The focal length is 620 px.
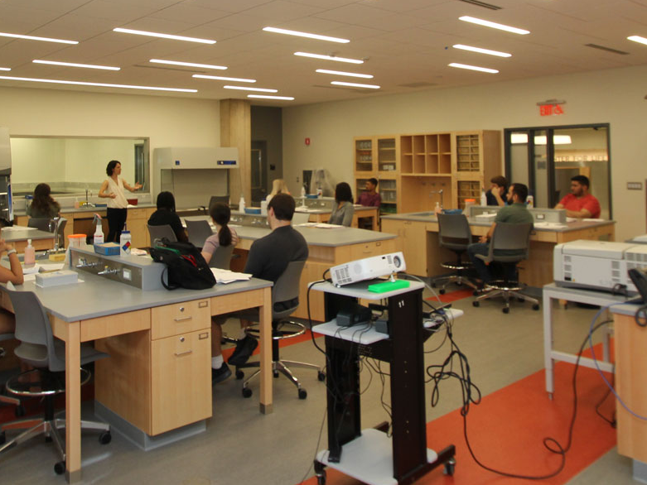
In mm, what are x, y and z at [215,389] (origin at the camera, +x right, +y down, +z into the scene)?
(-757, 1042, 4476)

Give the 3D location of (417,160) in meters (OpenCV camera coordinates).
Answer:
(1.81, -1.57, 11.80)

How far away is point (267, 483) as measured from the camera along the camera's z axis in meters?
3.12

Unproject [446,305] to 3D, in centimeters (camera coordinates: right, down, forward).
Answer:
(64, 33, 322)

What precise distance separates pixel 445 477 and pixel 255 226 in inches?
217

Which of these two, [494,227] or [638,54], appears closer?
[494,227]

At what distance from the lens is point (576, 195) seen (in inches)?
314

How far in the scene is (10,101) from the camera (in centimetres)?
1084

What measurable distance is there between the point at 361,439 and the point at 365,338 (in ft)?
2.41

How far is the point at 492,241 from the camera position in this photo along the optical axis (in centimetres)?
662

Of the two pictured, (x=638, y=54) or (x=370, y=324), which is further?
(x=638, y=54)

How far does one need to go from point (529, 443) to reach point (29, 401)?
327 centimetres

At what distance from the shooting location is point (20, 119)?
10960 mm

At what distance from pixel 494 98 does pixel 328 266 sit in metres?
6.00

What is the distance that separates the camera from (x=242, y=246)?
7124 mm

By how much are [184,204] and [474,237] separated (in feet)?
22.4

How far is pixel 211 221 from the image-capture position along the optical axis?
862cm

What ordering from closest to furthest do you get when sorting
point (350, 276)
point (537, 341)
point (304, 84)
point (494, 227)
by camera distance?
point (350, 276), point (537, 341), point (494, 227), point (304, 84)

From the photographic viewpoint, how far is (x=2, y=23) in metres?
6.17

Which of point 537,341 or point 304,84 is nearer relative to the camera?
point 537,341

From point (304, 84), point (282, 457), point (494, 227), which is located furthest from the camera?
point (304, 84)

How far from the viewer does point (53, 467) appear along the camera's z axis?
342 cm

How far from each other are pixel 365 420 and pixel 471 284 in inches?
147
